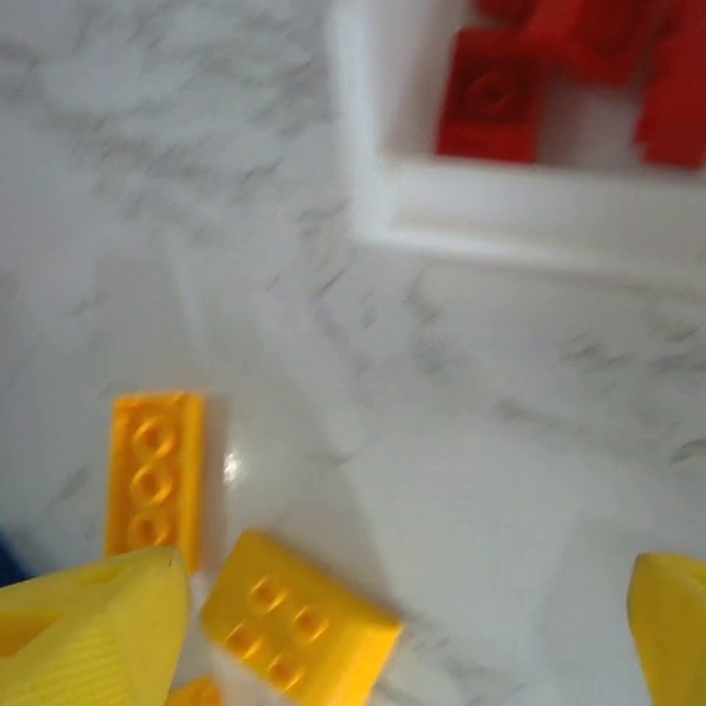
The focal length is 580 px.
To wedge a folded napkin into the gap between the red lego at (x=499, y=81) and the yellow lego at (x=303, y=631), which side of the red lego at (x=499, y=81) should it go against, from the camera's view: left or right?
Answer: Left
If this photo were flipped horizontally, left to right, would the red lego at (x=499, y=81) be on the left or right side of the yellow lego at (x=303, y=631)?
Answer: Left
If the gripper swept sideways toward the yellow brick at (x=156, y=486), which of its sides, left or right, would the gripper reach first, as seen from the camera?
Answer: Right
